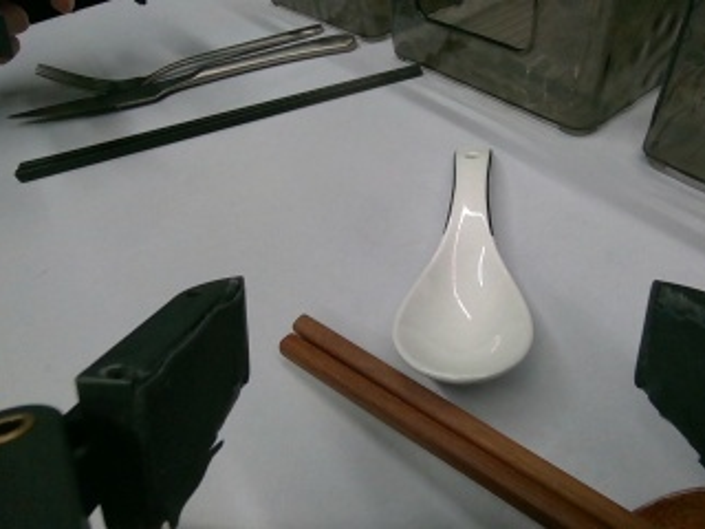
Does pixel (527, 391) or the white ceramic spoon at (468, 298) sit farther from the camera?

The more distant is the white ceramic spoon at (468, 298).

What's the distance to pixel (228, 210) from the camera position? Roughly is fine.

It's about 0.23 m away.

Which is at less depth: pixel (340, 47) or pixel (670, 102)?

Pixel (670, 102) is in front.

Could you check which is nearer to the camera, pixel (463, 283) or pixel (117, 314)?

I'd say pixel (463, 283).

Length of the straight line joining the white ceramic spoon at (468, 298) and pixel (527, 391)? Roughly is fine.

Somewhere around 0.04 m.

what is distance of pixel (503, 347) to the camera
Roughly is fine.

Depth: 0.15 m.

